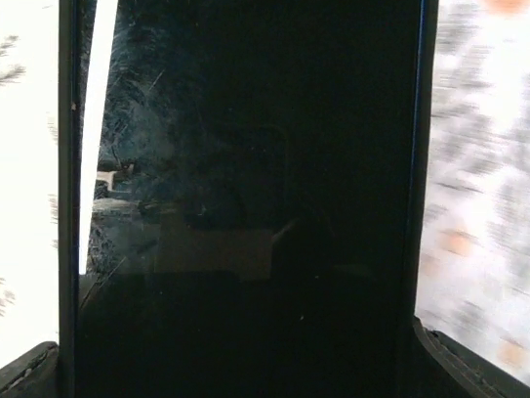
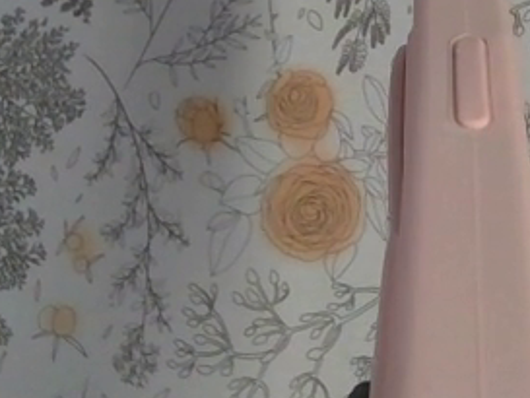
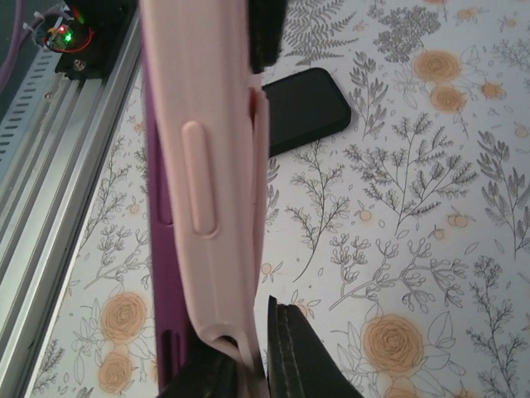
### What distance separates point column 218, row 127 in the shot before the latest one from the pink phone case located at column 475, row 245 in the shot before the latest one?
10.7 inches

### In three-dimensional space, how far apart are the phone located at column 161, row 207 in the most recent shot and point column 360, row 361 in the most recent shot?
9.0 inches

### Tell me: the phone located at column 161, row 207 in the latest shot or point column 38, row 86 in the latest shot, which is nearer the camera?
The phone located at column 161, row 207 in the latest shot

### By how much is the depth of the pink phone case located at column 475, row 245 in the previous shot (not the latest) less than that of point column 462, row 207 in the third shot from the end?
5.1 inches

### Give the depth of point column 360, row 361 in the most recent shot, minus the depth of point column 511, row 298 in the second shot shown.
6.9 inches

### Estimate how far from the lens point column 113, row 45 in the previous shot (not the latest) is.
13.9 inches

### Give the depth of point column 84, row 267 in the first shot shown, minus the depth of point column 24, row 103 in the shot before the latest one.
-11.0 inches

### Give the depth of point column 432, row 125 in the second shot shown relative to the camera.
3.2 inches

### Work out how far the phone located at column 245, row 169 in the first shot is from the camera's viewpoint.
3.4 inches

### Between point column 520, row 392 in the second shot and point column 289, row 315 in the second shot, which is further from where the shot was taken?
Point column 289, row 315 in the second shot

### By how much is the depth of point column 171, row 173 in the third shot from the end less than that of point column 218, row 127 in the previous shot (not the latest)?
10.0 inches

